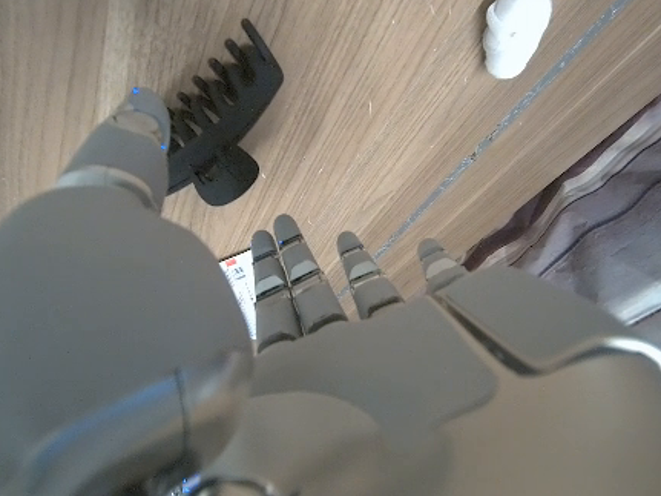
Which is closer to where the photo was taken from, the spot at (68, 45) or the spot at (215, 217)?
=> spot at (68, 45)
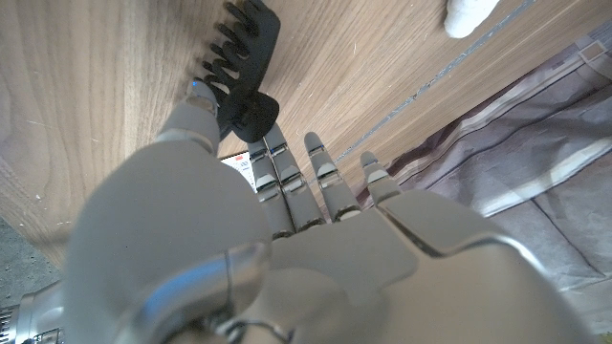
Which is closer to where the photo was taken from, the spot at (320, 25) or the spot at (333, 126)?
=> spot at (320, 25)
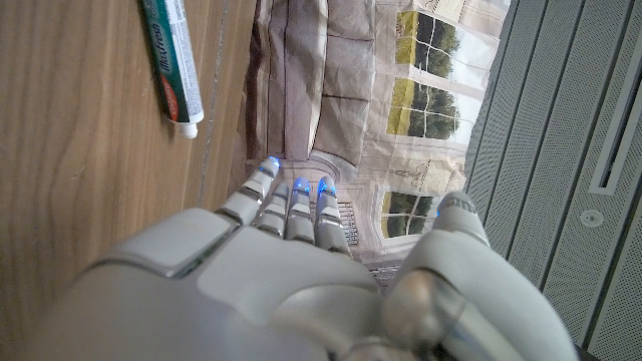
Which is closer to where the photo was taken from, the spot at (558, 117) or the spot at (425, 129)?
=> spot at (425, 129)
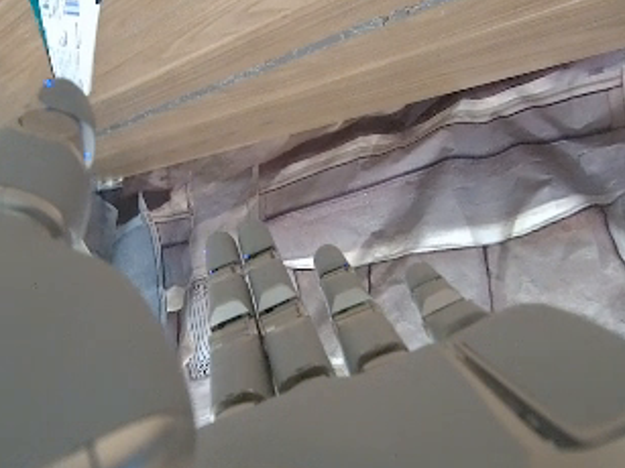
Which is closer to where the photo was taken from, the spot at (151, 184) or the spot at (367, 96)?
=> spot at (367, 96)
